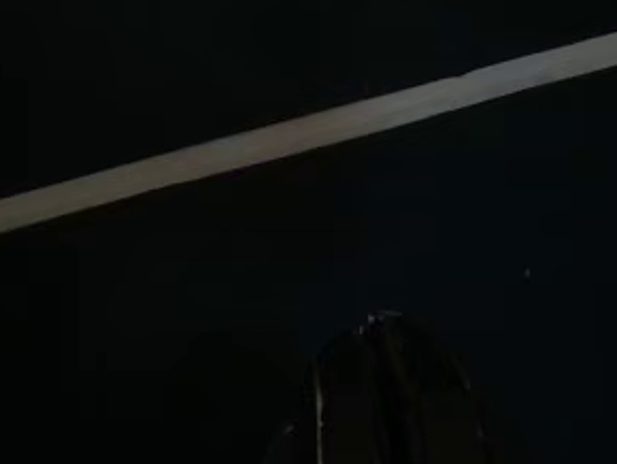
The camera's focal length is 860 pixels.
- the spot at [369, 199] camera range: 69.6 centimeters
- measured depth of the spot at [494, 141]: 70.1 centimeters
- the spot at [496, 43] distance from viewpoint: 72.4 centimeters
- distance from camera to the spot at [518, 224]: 68.1 centimeters
- the spot at [196, 277] distance from lens: 69.0 centimeters
- the spot at [290, 3] depth (from camera): 75.0 centimeters
